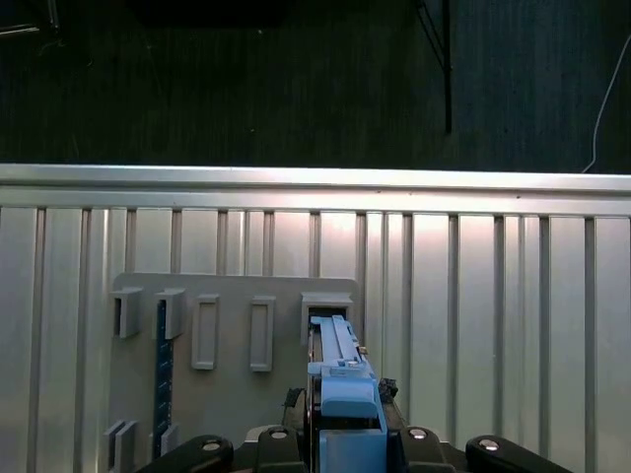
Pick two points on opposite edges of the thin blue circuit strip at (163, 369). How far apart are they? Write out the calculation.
Real size: about 10.6 cm
Endpoints: (161, 438), (165, 304)
Size in pixels = sqrt((165 - 161)^2 + (438 - 304)^2) = 134 px
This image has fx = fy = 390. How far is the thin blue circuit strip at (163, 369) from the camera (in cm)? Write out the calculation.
Depth = focal length * real size / size in pixels = 390 * 10.6 / 134 = 30.9 cm
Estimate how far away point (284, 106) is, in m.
1.15
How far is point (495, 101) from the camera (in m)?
1.17
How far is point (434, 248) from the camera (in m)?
0.34
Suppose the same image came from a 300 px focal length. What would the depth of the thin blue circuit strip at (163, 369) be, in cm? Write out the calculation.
Depth = focal length * real size / size in pixels = 300 * 10.6 / 134 = 23.7 cm
